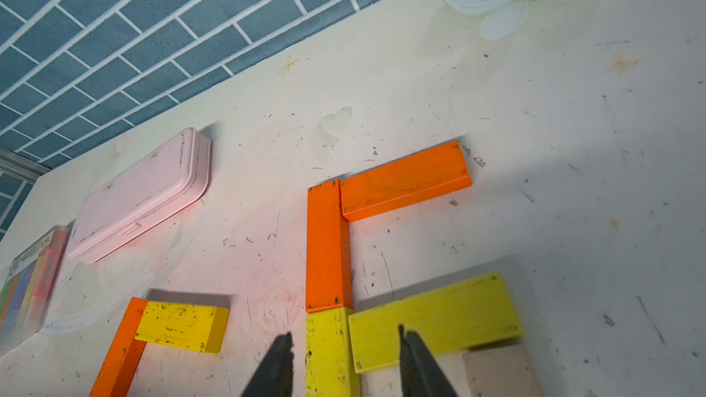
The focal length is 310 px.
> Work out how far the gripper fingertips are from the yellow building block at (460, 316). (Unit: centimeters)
9.3cm
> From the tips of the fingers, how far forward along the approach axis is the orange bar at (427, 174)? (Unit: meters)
0.122m
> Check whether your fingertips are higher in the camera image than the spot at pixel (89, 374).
Yes
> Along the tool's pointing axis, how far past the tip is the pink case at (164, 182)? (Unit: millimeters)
228mm
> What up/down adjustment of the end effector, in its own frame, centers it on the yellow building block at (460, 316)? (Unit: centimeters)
4.7cm down
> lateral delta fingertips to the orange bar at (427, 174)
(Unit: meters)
0.058m to the right
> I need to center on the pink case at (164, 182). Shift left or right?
Left
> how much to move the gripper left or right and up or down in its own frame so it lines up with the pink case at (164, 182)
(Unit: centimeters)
19.0cm to the left; 7.3cm down
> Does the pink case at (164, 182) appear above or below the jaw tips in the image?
Above
